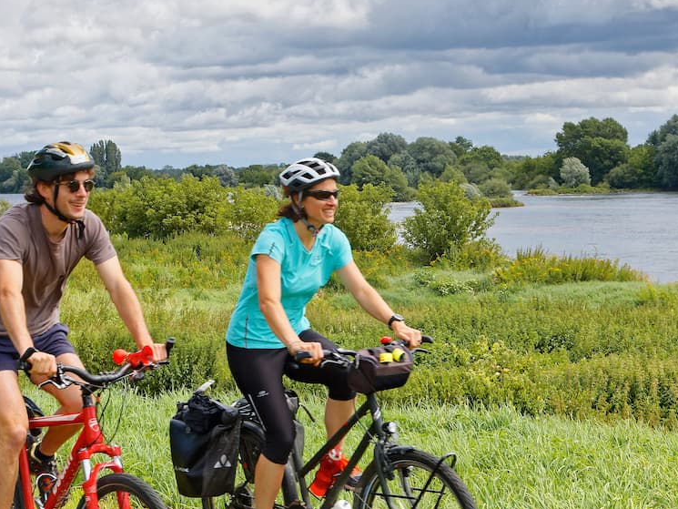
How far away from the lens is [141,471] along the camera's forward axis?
7.15 meters

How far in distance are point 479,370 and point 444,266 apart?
25.5 m

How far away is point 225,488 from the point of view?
4.86 meters

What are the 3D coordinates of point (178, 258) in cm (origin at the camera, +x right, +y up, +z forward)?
(-631, -15, 3841)

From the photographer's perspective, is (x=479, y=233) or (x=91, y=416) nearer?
(x=91, y=416)

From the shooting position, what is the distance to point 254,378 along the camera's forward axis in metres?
4.80

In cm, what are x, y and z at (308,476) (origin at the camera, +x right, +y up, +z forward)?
(-18, -121, 549)

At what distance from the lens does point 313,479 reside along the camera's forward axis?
5045 mm

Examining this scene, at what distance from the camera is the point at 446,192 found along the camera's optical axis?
4207 cm

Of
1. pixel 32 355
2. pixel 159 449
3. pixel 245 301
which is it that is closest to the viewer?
pixel 32 355

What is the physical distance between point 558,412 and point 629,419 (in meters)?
1.04

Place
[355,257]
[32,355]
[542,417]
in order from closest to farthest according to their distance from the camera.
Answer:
1. [32,355]
2. [542,417]
3. [355,257]

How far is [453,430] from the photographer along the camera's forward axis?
32.1 feet

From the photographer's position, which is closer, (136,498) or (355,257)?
(136,498)

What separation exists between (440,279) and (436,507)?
31.2 m

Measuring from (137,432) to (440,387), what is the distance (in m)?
6.28

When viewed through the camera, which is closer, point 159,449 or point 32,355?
point 32,355

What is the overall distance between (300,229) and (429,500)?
4.59 feet

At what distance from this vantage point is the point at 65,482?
4.41 m

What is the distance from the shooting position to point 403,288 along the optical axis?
3467cm

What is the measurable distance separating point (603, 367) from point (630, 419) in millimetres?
3415

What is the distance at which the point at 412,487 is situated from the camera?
4.69 meters

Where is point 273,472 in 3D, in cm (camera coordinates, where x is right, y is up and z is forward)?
(-33, -106, 489)
